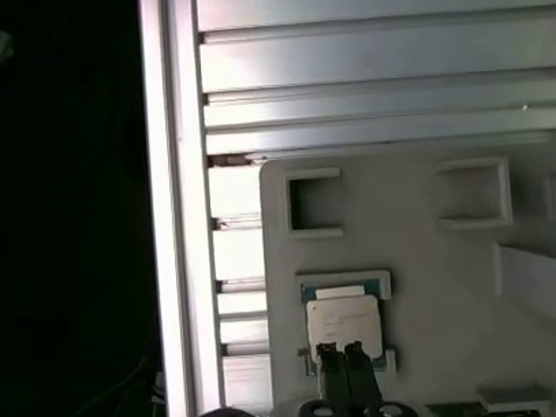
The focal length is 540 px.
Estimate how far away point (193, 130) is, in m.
0.346
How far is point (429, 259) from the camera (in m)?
0.334
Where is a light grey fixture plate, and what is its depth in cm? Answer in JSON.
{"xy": [459, 341], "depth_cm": 33.2}
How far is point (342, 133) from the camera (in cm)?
34.5
